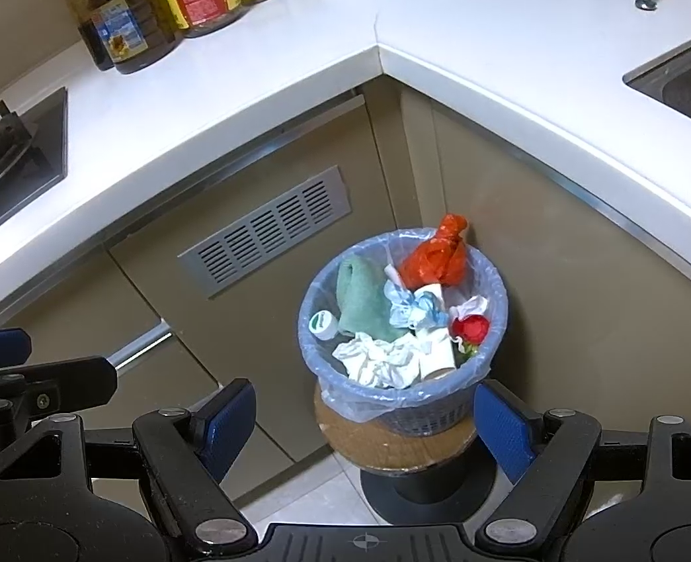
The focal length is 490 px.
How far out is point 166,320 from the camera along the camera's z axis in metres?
0.618

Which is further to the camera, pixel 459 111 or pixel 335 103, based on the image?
pixel 335 103

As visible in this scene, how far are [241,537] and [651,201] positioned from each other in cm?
33.1

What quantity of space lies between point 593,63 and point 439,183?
269 mm

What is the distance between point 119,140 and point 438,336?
0.434 m

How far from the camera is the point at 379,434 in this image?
69.9 cm

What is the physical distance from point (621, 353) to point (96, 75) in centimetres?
90.7

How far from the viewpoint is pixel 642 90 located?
1.196 feet

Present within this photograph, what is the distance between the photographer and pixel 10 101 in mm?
771

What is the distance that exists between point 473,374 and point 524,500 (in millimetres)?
455

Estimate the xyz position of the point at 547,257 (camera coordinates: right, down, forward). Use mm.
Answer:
(210, -23, 484)

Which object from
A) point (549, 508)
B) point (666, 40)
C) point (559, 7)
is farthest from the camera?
point (559, 7)

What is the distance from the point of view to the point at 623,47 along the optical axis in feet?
1.341

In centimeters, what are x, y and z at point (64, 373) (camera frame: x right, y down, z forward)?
(-10.1, 3.4, 15.5)

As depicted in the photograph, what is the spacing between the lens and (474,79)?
1.353 feet

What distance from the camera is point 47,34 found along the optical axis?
751 millimetres

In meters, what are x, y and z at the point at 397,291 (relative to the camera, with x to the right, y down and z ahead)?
(0.059, 0.012, 0.566)

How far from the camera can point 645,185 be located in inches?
11.21

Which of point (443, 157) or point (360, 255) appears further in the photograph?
point (360, 255)

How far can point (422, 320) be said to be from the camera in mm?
533

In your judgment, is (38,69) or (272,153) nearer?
(272,153)

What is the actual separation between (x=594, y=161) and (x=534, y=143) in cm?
6.4

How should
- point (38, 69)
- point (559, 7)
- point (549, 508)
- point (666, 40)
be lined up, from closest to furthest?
point (549, 508) → point (666, 40) → point (559, 7) → point (38, 69)
